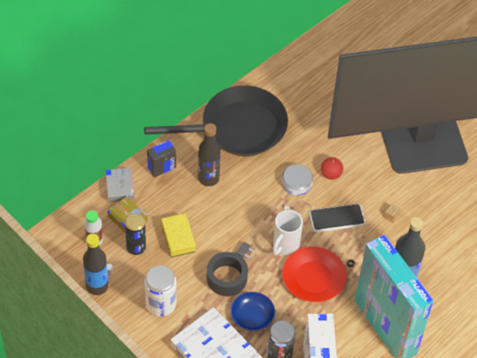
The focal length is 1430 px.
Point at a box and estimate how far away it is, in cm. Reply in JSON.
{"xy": [124, 211], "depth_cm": 383.7}
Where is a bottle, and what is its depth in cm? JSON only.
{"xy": [95, 267], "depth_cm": 360.9}
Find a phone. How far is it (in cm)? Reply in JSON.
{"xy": [337, 218], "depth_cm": 387.5}
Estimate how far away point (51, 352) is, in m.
3.81
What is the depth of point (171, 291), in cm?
360.8
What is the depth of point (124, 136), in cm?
490.2
